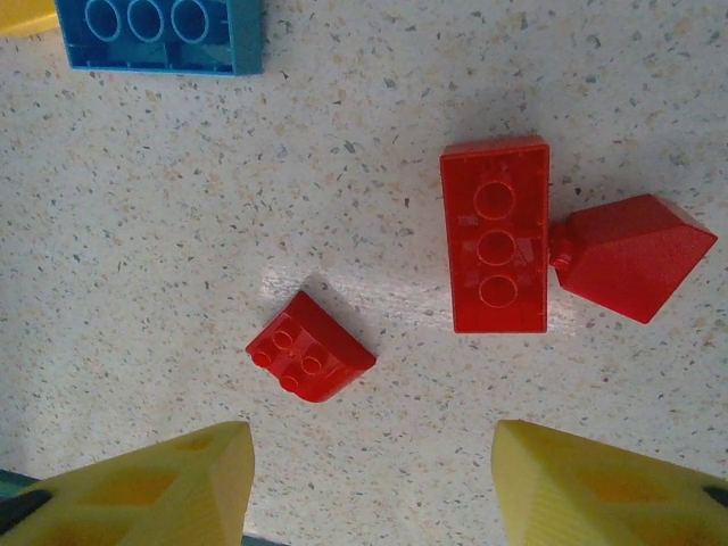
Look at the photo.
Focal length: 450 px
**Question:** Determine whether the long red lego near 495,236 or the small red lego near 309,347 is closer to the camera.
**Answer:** long red lego

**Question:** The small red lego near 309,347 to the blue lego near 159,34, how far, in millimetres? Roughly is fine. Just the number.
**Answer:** 123

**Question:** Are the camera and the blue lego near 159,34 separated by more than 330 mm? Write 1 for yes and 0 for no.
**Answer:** 0

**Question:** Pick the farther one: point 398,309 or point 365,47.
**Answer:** point 398,309

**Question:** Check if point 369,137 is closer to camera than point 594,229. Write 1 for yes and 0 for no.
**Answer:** 0

